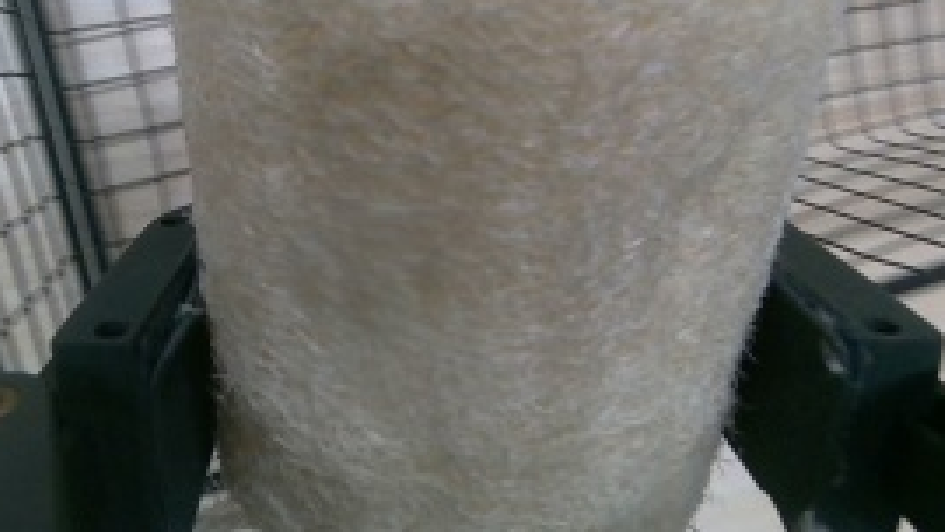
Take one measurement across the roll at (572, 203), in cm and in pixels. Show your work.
Real span ≈ 4.8 cm
Edges: (197, 203), (785, 203)
Apparent span = 785 - 197 = 588 px
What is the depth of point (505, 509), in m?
0.07
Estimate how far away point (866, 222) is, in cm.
24.4
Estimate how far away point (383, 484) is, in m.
0.07
